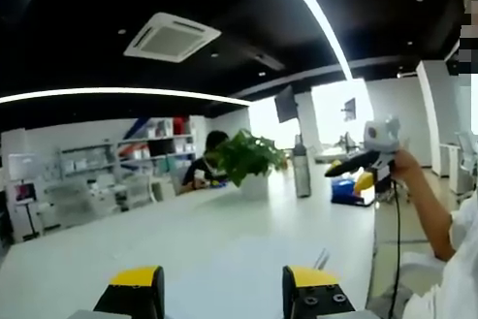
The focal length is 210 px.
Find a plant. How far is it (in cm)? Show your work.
Pixel: (246, 153)
Opposite edges: (219, 167), (273, 143)
Size in the image = sqrt((273 - 219)^2 + (167 - 143)^2) = 59 px
Real size: about 27.4 cm
Distance from the camera = focal length * real size / size in the image = 210 * 27.4 / 59 = 97.5 cm
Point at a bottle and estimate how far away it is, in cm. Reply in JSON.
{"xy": [301, 160], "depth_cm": 84.1}
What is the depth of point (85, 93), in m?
3.426
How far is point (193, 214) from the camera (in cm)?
89.2
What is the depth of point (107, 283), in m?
0.377
